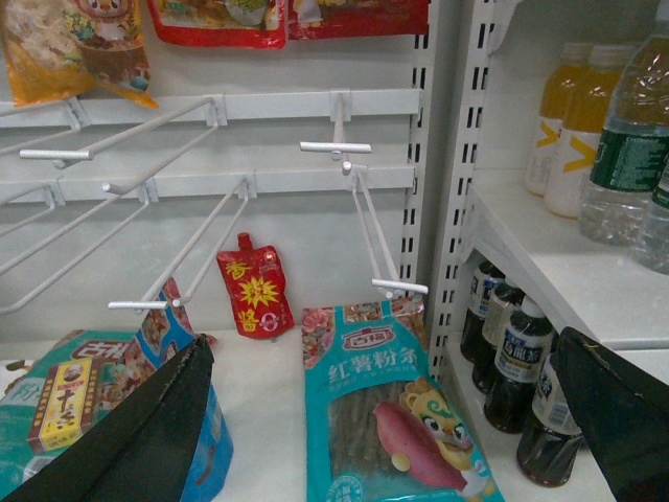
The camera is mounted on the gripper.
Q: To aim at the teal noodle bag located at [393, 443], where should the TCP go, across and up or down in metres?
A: right by 0.047 and down by 0.329
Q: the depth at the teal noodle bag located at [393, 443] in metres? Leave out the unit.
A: 0.452
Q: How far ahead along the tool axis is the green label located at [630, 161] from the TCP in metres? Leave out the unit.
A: 0.308
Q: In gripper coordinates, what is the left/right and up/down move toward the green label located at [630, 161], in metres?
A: right by 0.264 and down by 0.047
